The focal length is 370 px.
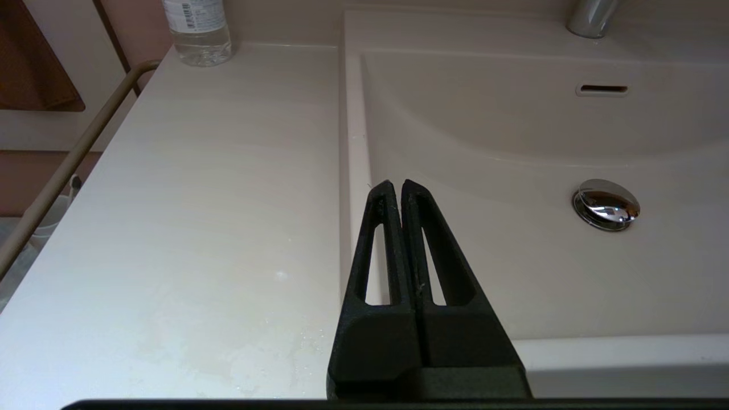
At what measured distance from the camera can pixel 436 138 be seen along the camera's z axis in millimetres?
464

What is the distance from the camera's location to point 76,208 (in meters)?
0.308

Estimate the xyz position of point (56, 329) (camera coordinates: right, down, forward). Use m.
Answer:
(-0.201, 0.077, 0.241)

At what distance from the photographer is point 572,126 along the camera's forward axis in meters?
0.463

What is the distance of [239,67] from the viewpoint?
0.480m

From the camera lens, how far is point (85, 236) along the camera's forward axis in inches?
11.45

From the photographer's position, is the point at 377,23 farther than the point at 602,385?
Yes

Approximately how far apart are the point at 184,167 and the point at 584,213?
1.432 ft

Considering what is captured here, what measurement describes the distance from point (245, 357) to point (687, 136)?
22.41 inches

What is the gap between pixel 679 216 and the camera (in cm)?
43.1

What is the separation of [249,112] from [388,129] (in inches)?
6.22

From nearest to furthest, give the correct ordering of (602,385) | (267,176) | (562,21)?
(602,385) → (267,176) → (562,21)

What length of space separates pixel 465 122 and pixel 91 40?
534 mm

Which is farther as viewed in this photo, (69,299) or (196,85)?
(196,85)

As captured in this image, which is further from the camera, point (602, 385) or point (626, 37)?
point (626, 37)

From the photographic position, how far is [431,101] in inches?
17.39

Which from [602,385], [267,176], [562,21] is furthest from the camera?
[562,21]

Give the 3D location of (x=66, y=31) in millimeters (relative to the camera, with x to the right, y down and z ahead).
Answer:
(-413, -252, 510)

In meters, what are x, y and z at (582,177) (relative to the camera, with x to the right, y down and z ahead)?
(0.284, -0.044, 0.476)

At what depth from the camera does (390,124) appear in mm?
434

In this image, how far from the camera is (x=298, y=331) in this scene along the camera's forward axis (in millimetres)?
252

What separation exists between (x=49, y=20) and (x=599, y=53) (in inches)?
27.98

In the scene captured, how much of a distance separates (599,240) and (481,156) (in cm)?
16.6
